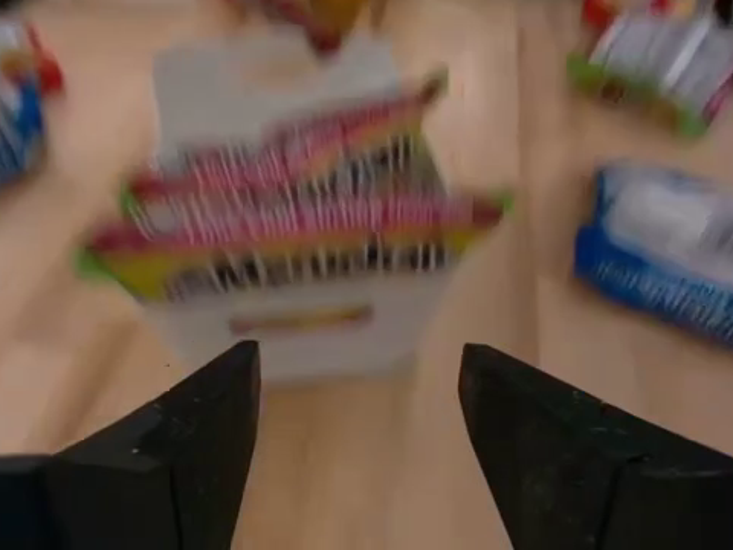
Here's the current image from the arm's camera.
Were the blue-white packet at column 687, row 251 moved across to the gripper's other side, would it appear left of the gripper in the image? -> Yes
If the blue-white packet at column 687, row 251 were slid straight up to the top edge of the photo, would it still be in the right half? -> Yes
